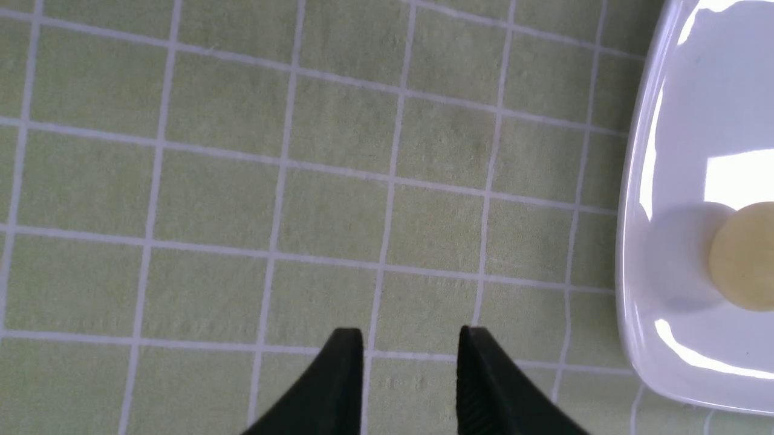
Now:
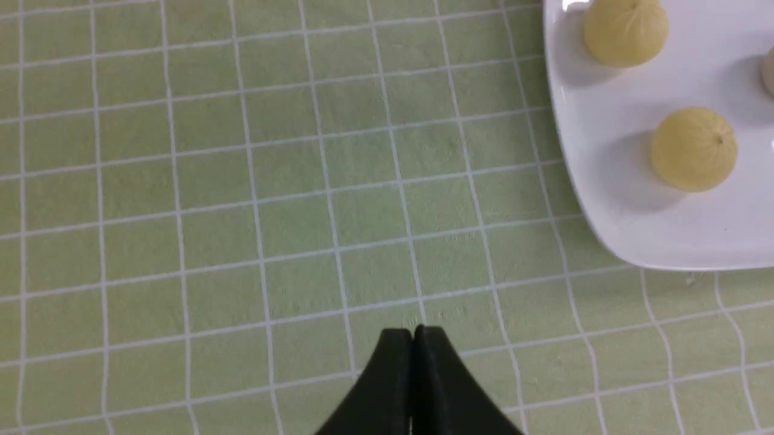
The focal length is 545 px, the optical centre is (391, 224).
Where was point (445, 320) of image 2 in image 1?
[393, 390]
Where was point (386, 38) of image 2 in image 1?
out of view
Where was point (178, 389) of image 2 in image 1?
out of view
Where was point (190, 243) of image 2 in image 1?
[31, 182]
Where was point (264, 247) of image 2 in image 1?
[158, 221]
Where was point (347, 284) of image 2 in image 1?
[273, 311]
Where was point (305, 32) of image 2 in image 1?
out of view
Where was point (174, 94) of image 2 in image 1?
out of view
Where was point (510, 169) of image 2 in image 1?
[540, 205]
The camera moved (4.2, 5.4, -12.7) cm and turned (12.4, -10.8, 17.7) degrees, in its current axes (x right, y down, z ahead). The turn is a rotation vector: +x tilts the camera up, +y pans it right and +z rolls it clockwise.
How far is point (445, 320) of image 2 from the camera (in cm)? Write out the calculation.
Match in image 1: (393, 390)
Lens distortion: small
With the camera's turn undone = (393, 390) rotated by (-12.4, 10.8, -17.7) degrees = (578, 509)
Parallax in y = 509 − 320 = 189 px
Pixels from centre = 509 − 224 = 285 px
Depth = (focal length × move down − pixels from centre × move ahead) / parallax = (545 × 5.4 − 285 × (-12.7)) / 189 = (2943 − (-3619.5)) / 189 = 6562.5 / 189 = 34.7 cm
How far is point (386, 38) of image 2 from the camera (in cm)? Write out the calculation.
Match in image 1: out of view, so can't triangulate
Estimated depth ≈ 39.3 cm
